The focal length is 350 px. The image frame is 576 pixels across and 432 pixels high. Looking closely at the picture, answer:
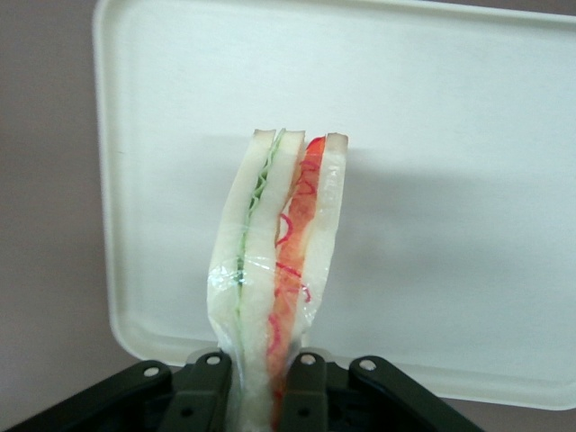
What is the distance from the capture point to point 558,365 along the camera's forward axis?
0.870ft

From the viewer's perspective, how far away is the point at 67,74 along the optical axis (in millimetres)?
222

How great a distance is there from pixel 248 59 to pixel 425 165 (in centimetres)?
12.9

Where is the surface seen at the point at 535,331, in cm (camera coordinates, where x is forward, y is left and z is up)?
(25.7, -18.2, -8.2)

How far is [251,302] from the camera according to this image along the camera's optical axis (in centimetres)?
11.6

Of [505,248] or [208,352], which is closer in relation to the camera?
[208,352]

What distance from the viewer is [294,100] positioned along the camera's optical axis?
0.218 m

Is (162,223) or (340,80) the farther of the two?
(162,223)

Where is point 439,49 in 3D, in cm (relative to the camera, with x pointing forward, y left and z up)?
(20.5, -8.8, 10.1)

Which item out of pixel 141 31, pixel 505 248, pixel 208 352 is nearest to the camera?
pixel 208 352

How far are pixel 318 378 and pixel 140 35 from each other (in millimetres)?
217

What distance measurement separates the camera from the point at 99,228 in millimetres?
254

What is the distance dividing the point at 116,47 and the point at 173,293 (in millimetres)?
172

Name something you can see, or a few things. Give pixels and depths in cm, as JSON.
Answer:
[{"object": "sandwich", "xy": [280, 270], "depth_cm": 12.0}, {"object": "tray", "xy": [449, 180], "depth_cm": 22.7}]

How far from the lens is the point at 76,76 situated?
0.223m

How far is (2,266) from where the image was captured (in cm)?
26.8

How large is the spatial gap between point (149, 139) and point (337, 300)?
17.4 cm

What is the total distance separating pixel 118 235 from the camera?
0.829 feet
